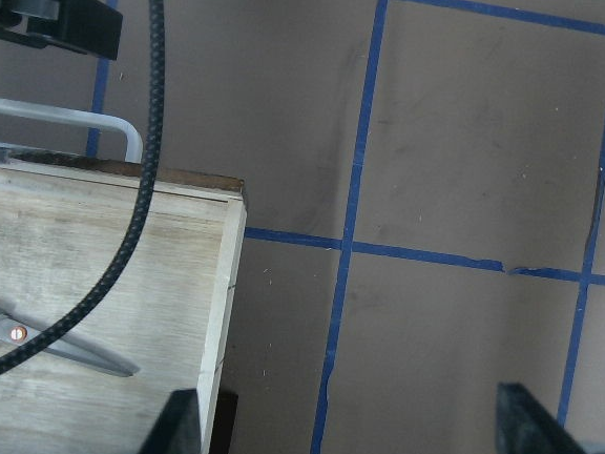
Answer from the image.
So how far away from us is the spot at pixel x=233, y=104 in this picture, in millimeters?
444 millimeters
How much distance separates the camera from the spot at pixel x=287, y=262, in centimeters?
45.6 centimeters
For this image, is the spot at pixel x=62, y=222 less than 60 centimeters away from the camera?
yes
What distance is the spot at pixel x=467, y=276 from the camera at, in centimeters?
46.5 centimeters
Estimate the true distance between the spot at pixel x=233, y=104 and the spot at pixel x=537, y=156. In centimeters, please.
29.0 centimeters
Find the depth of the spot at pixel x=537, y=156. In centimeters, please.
46.1 centimeters
